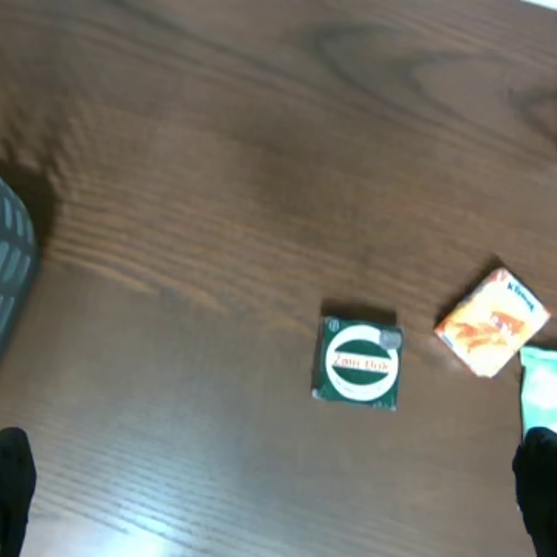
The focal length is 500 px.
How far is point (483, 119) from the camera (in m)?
0.446
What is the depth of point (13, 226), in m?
0.324
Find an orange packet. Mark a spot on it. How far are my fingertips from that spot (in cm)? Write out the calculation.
Where the fingertips would meet: pixel (263, 457), depth ≈ 9.5 cm
Orange packet: pixel (498, 317), depth ≈ 38.9 cm
Forward = object depth - fingertip depth = 38.9 - 9.5 = 29.4 cm
Right of the fingertips ≈ 17.9 cm
Down from the fingertips ≈ -0.4 cm
Distance = √(forward² + right² + down²) = √(29.4² + 17.9² + (-0.4)²) = 34.4 cm
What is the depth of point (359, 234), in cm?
42.4
